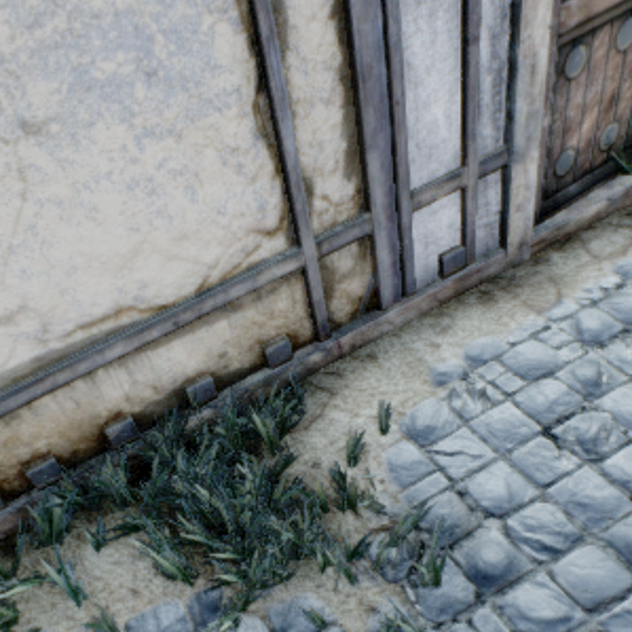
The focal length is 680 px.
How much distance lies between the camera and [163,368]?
3.10 metres

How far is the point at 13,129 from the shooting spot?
7.67ft

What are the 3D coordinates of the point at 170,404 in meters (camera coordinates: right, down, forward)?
(-0.71, 0.44, 3.22)

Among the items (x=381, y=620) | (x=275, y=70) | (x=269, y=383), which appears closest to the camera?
(x=381, y=620)

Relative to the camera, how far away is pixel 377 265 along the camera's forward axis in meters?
3.45

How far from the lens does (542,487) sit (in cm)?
280

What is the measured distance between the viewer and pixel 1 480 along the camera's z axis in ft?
9.54

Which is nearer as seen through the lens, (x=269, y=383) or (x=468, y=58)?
(x=468, y=58)

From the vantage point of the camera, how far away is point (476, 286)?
12.8 feet

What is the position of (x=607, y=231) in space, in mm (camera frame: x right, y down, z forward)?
(1632, -428, 4096)

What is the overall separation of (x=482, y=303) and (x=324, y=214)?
44.0 inches

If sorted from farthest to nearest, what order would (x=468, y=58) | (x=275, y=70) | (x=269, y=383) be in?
1. (x=269, y=383)
2. (x=468, y=58)
3. (x=275, y=70)

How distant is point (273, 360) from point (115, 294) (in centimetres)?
90

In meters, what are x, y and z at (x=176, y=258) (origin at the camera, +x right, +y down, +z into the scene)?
(-0.59, -0.22, 2.88)

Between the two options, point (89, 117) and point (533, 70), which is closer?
point (89, 117)

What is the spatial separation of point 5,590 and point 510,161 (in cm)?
312

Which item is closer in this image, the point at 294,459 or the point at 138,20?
the point at 138,20

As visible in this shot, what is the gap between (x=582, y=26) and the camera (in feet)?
11.5

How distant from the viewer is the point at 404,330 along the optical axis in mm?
3707

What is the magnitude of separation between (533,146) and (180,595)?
270cm

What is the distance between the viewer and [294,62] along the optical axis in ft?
9.12

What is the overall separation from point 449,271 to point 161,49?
1.87 meters

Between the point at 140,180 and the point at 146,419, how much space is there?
3.75 ft
